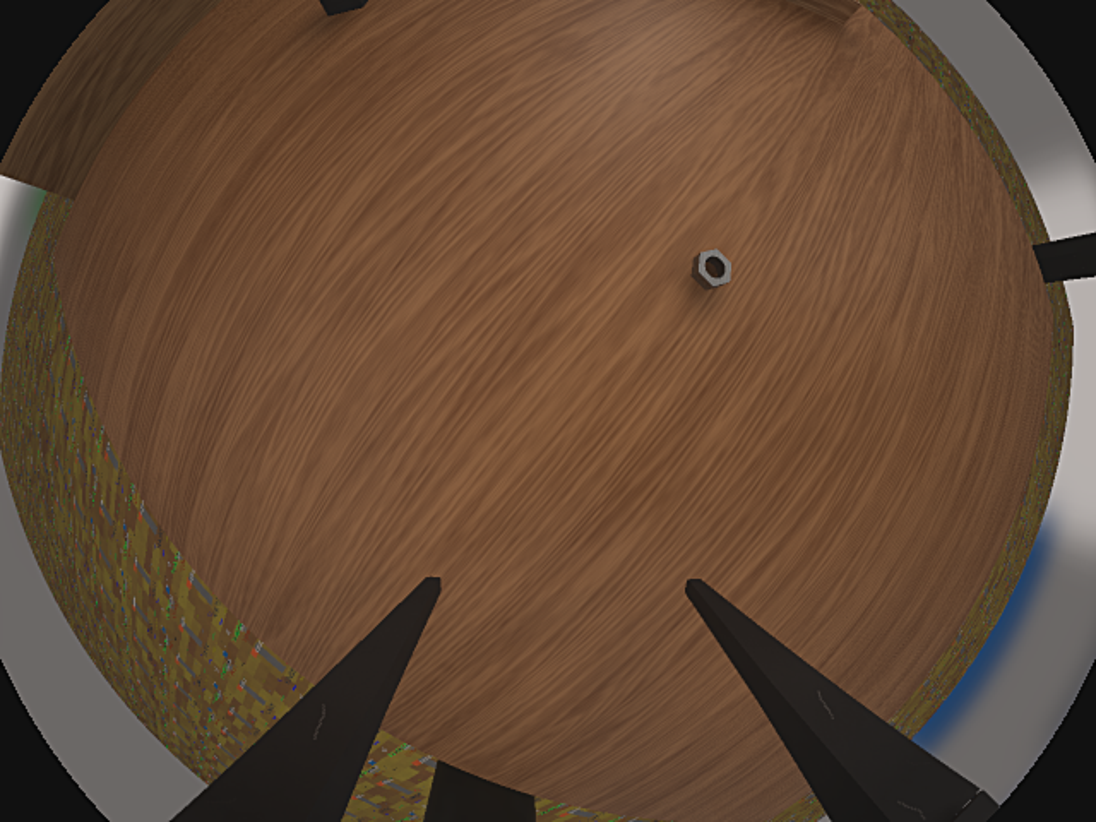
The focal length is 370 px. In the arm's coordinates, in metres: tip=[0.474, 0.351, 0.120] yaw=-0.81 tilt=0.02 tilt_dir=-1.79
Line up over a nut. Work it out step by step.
Nut: pixel (716, 262)
Spot straight below the gripper: (562, 561)
Error right in the image ≈ 0.053 m
Error up in the image ≈ 0.111 m
Image right, in the arm's axes = (cos(yaw), sin(yaw)) = (cos(-0.81), sin(-0.81)) = (0.689, -0.724)
Image up, in the arm's axes = (-sin(yaw), cos(yaw)) = (0.724, 0.689)
Move = error right · image right + error up · image up = 0.053 · (0.689, -0.724) + 0.111 · (0.724, 0.689) = (0.117, 0.038) m
New position = tip + move = (0.474, 0.351) + (0.117, 0.038) = (0.591, 0.389) m
Distance to move = √(0.117² + 0.038²) = 0.123 m
Already lined up (within 0.02 m)? 0.123 ≥ 0.02, so no
